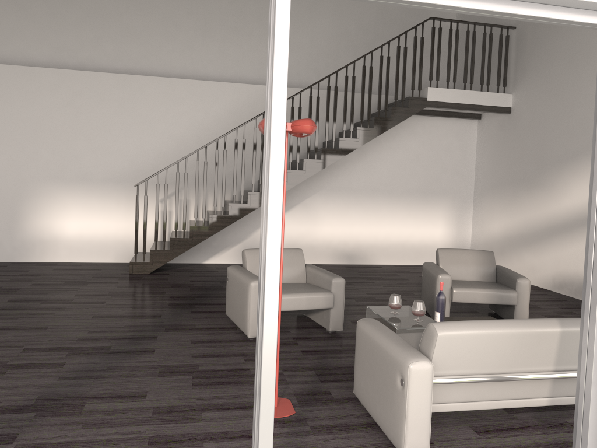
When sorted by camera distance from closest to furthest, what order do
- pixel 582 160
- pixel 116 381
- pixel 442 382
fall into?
1. pixel 442 382
2. pixel 116 381
3. pixel 582 160

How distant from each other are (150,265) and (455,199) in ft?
18.0

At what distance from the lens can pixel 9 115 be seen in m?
7.85

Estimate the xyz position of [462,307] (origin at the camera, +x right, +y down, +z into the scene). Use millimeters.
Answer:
(1956, 1235, 6158)

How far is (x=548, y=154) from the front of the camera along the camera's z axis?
24.9 feet

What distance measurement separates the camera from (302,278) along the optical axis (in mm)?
5336

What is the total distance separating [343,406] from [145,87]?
646 cm

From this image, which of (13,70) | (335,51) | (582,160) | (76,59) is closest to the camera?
(582,160)

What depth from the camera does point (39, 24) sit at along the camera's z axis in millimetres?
8779

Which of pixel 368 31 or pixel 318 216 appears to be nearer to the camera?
pixel 318 216

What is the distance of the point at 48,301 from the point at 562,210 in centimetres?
671

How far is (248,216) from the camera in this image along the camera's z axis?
28.5ft

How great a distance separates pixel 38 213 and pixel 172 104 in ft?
8.74

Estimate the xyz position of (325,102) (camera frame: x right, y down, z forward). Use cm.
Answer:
(47, -173, 887)

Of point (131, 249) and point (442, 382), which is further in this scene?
point (131, 249)

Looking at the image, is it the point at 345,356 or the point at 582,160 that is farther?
the point at 582,160

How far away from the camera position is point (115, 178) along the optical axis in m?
8.21

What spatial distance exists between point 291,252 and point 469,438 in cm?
278

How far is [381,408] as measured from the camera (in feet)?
9.53

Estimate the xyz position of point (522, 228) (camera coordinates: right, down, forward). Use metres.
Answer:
(3.52, 0.38, 8.14)

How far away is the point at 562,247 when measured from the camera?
725 centimetres

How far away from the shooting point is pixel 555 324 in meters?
2.81

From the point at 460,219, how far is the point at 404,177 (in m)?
1.34
